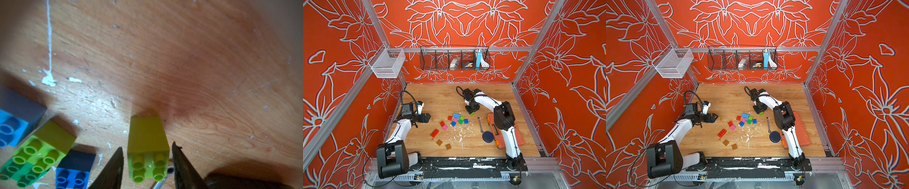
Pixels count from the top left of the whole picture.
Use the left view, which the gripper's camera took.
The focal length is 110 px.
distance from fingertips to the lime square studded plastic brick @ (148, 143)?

The lime square studded plastic brick @ (148, 143) is 1.8cm away.

